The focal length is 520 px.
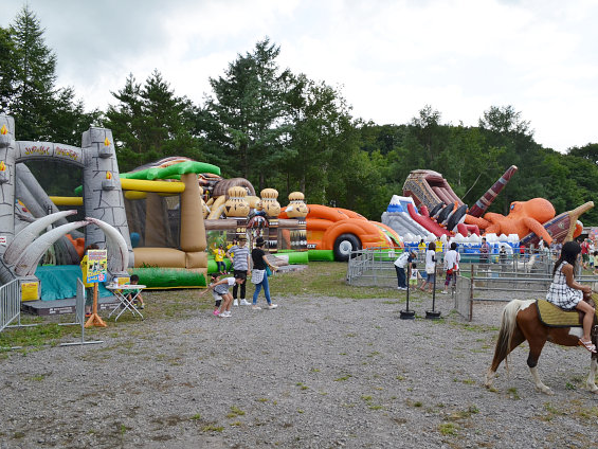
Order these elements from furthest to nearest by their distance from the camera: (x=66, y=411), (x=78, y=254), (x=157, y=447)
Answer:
(x=78, y=254) > (x=66, y=411) > (x=157, y=447)

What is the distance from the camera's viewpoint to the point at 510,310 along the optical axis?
5.79m

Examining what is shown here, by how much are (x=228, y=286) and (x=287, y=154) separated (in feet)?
82.9

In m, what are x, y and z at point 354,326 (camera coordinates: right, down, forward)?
(0.98, 1.82, 9.22)

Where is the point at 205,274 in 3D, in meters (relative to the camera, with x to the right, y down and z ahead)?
(-2.64, 1.42, 14.71)

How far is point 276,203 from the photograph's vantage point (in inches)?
782

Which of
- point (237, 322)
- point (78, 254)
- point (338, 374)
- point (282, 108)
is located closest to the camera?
point (338, 374)

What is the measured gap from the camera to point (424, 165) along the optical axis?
4253 centimetres

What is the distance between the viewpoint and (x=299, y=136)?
1468 inches

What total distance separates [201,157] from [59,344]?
83.2ft

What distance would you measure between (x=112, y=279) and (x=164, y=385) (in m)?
5.62

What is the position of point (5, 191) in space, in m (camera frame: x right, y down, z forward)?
(-6.59, -0.75, 11.71)

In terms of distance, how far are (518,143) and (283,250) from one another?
32948 mm

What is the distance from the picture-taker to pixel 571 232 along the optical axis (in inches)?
993

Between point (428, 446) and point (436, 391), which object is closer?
point (428, 446)

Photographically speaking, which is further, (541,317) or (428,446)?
(541,317)

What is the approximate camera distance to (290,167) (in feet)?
125

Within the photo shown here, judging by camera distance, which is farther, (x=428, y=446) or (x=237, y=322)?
(x=237, y=322)

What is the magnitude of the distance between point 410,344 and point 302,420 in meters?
3.50

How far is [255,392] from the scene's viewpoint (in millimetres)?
5587

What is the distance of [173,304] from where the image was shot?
11769mm

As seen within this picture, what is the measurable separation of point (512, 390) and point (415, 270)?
8891 mm

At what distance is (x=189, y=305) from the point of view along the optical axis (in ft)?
38.1
